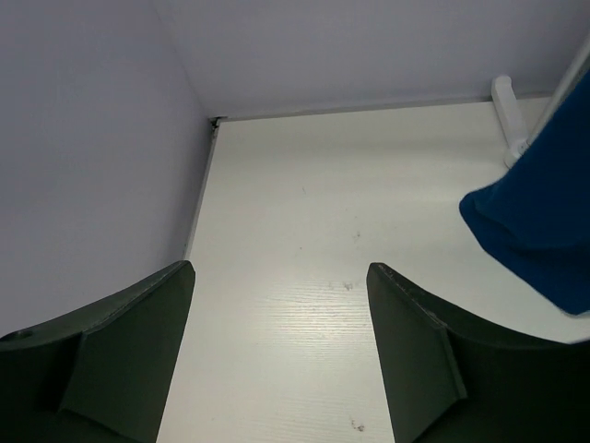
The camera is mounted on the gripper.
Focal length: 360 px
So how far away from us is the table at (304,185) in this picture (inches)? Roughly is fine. About 26 inches
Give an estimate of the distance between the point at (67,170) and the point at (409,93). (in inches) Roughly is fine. About 24 inches
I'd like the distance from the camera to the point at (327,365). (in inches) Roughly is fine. About 19 inches
